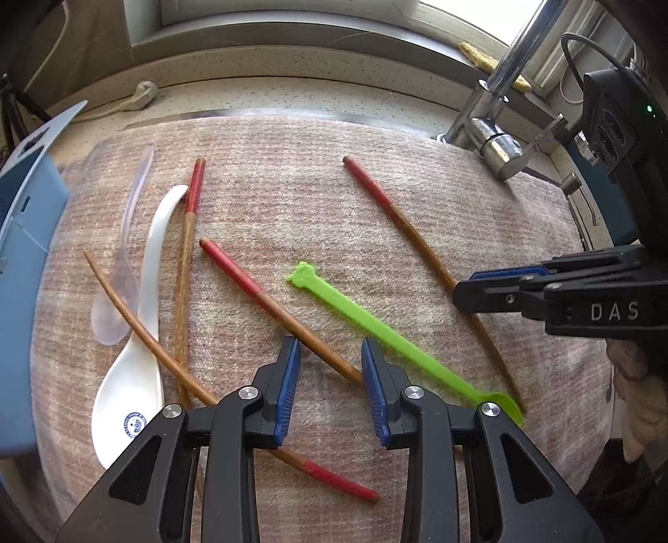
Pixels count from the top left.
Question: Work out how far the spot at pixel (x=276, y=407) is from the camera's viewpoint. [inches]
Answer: 2.9 inches.

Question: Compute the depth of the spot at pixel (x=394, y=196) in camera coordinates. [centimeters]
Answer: 16.4 centimeters.

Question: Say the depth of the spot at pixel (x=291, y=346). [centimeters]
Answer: 10.9 centimeters.

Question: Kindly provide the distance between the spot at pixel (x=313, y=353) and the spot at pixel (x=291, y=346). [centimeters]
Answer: 1.9 centimeters.

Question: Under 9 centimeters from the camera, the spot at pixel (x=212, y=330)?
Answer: Nope.

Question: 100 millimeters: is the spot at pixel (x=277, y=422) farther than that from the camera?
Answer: Nope.

